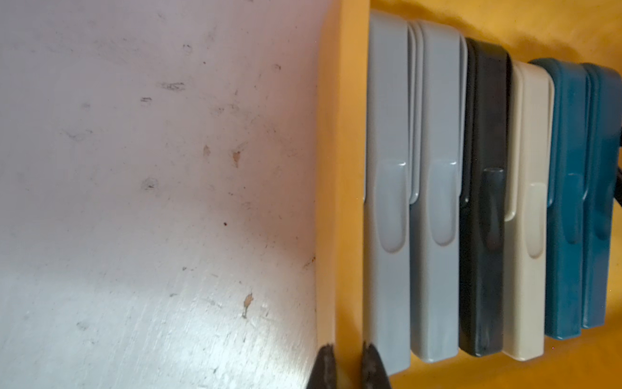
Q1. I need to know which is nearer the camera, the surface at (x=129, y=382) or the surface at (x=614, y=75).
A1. The surface at (x=129, y=382)

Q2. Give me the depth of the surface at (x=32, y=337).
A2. About 127 mm

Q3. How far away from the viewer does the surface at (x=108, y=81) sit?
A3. About 125 mm

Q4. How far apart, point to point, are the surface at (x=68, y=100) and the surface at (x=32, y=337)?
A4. About 81 mm

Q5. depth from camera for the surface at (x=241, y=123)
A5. About 140 mm

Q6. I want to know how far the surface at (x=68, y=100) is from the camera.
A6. About 123 mm

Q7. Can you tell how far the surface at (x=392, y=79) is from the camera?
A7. About 123 mm

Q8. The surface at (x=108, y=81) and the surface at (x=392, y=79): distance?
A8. About 108 mm

